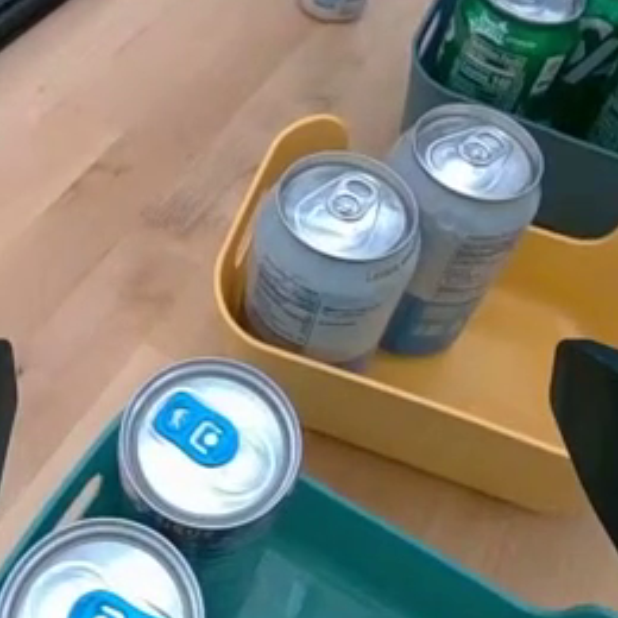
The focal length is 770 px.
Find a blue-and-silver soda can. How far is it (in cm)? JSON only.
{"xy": [464, 158], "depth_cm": 31.3}
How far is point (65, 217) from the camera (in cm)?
43.8
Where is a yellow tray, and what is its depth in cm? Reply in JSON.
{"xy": [448, 426], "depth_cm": 30.6}
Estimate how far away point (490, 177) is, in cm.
30.9
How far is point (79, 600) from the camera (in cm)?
18.9
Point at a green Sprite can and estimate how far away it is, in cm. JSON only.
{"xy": [512, 29], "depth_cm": 38.4}
